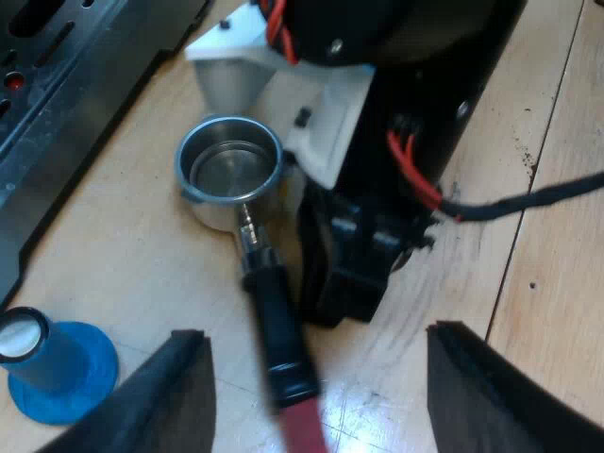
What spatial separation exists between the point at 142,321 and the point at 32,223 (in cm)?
7.4

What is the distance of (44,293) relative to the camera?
0.999 feet

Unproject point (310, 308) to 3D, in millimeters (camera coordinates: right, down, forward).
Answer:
(1, 34, 284)

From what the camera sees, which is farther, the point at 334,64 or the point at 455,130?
the point at 455,130

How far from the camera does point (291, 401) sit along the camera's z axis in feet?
0.885

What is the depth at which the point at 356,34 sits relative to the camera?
0.162 m

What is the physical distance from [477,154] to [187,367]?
0.305m

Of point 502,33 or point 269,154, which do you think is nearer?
point 502,33

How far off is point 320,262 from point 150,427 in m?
0.171

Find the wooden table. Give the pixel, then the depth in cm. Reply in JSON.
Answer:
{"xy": [113, 264], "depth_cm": 31.5}

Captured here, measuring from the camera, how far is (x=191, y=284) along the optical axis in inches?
12.33

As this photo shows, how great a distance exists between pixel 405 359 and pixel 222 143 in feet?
0.512

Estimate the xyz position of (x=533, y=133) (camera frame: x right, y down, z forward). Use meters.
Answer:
(0.146, -0.070, 0.375)

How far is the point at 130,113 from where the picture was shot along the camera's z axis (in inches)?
14.07

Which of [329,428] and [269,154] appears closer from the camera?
[329,428]

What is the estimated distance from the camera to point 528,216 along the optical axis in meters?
0.347

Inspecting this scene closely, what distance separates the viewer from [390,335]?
12.17 inches

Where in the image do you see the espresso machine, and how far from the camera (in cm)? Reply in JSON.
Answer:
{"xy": [66, 85], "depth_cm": 29.8}

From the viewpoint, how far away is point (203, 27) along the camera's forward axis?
394 mm
